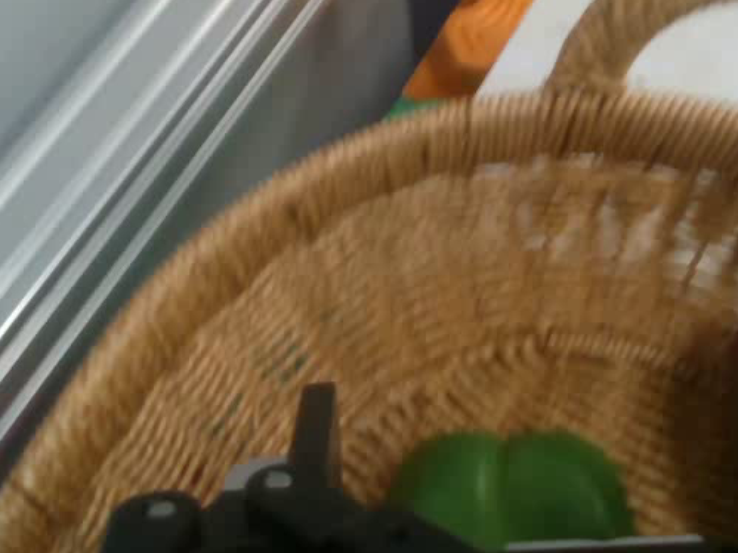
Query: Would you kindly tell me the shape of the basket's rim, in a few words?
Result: Curved and rounded
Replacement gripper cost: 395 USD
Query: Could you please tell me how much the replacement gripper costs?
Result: The replacement gripper costs 395 USD.
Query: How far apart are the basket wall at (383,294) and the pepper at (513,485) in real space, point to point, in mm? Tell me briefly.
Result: Looks like 83 mm.
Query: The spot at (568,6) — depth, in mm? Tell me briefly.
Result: 411 mm, roughly.
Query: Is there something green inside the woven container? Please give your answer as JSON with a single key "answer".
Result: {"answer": "yes"}
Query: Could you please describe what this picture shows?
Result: A slightly blurry close-up looks down into a woven brown basket holding a glossy green object that looks like a bell pepper, with black gripper parts at the bottom edge and a grey metallic surface at the upper left.
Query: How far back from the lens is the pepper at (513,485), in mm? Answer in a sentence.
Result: The camera is 212 mm from the pepper at (513,485).
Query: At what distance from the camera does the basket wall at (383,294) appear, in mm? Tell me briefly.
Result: Roughly 277 mm.
